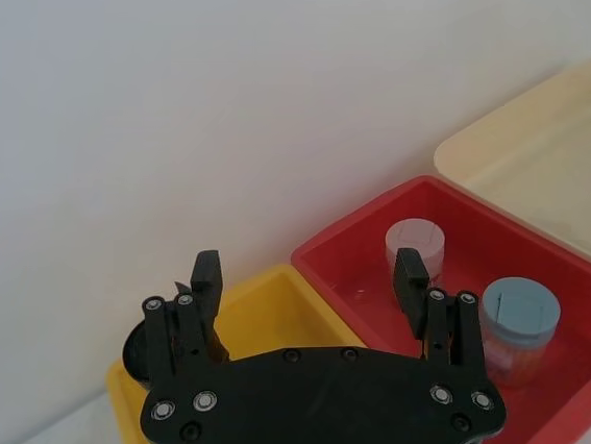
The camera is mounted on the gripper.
Query: Who's closer to the camera, point (73, 370) or point (163, 389)? Reply in plain English.
Result: Point (163, 389), it seems.
Query: Judging from the image, how far is point (163, 389) from point (88, 116)? Round it. Reply in plain English.
Result: Straight line: 24 centimeters.
Query: Is point (412, 93) in excess of 110 centimeters from the lens? (Y/N)
Result: N
